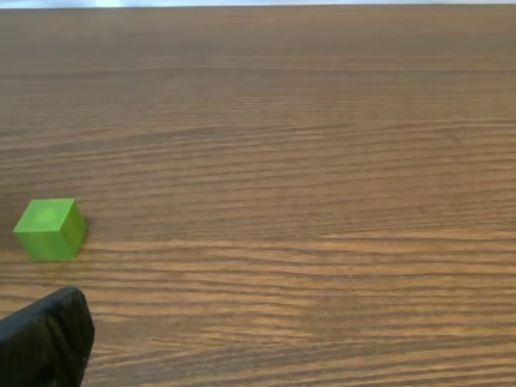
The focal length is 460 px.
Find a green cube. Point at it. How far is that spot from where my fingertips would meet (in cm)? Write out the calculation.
Where the fingertips would meet: pixel (314, 316), depth: about 9.9 cm
Green cube: pixel (49, 227), depth: about 26.7 cm
Forward = object depth - fingertip depth = 26.7 - 9.9 = 16.8 cm
Right of the fingertips: about -15.4 cm
Down from the fingertips: about 0.0 cm
Total distance = sqrt(forward^2 + right^2 + down^2) = sqrt(16.8^2 + (-15.4)^2 + 0.0^2) = 22.8 cm
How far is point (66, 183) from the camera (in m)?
0.328
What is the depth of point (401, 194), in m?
0.322
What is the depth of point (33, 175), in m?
0.335
